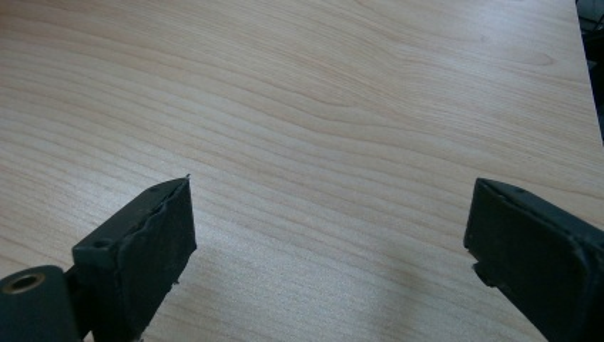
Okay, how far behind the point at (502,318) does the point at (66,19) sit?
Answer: 5.1 cm.
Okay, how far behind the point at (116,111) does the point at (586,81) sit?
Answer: 4.7 cm.
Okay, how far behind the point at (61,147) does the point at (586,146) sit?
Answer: 3.3 cm.
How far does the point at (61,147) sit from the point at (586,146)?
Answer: 25.3 cm.
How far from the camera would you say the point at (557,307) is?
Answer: 6.1 cm.
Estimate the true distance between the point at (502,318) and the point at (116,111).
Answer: 18.2 cm.
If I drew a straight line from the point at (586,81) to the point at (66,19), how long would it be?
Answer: 30.3 cm.
